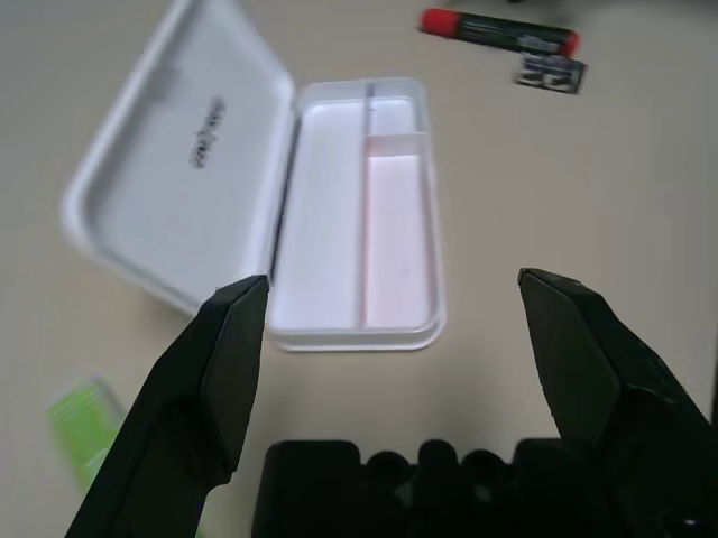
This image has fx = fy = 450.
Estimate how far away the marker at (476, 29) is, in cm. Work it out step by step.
Physical size ≈ 12.3 cm
Edge pixels: (421, 20), (577, 46)
Size in pixels = √((577 − 421)² + (46 − 20)²) = 158 px
Distance = focal length × physical size / size in pixels = 450 × 12.3 / 158 = 35.0 cm
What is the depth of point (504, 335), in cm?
20.1
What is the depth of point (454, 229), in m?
0.24
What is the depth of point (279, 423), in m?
0.19
